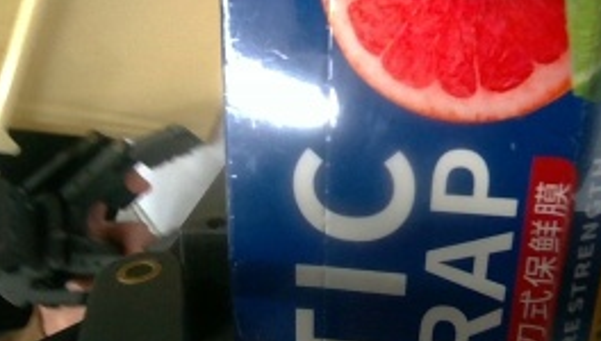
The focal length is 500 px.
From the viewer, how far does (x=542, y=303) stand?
2.56 inches

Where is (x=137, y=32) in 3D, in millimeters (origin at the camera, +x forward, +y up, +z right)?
(328, 89, -103)

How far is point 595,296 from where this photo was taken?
65 mm

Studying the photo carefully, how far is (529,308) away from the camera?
65mm

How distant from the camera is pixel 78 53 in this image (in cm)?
31.0

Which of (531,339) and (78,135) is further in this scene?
(78,135)

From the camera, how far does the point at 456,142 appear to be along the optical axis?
60mm

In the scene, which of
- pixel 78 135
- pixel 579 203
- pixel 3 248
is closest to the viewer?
pixel 579 203

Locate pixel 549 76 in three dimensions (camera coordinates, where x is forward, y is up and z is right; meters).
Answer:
(0.056, 0.011, 0.030)

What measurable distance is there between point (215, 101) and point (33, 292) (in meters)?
0.177

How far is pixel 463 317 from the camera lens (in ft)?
0.222

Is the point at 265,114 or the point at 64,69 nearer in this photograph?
the point at 265,114

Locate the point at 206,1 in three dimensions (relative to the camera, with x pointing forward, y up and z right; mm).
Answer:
(346, 117, -64)

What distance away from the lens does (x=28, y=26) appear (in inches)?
10.95

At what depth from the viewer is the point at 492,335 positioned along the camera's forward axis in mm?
68

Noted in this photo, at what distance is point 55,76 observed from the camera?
0.308 metres

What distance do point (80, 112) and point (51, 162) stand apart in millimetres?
39

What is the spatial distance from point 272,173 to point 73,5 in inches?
10.70

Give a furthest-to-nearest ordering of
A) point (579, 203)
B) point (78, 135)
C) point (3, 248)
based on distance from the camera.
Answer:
point (78, 135)
point (3, 248)
point (579, 203)

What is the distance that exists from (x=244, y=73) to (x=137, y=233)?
28.9 centimetres

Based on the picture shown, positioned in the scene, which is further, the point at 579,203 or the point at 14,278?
the point at 14,278

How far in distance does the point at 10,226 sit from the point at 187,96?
0.474 ft

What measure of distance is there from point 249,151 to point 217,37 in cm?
32.0
